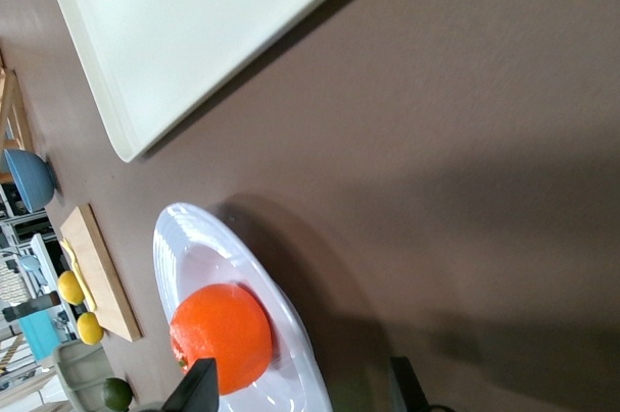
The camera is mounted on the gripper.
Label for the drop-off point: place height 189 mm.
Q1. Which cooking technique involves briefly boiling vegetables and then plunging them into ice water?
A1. Blanching

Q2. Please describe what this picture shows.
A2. The picture shows an orange fruit in a white bowl on a brown surface, with a pale tray, a blue bowl, and yellow fruits by a wooden board nearby.

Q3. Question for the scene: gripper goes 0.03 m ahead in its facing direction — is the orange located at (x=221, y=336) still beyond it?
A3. yes

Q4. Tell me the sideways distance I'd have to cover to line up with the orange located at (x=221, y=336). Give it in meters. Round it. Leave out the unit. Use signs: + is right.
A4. -0.06

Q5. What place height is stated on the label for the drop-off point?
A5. The stated place height is 189 mm.

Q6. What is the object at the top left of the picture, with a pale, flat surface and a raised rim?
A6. A white tray

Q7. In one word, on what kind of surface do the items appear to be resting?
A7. Table

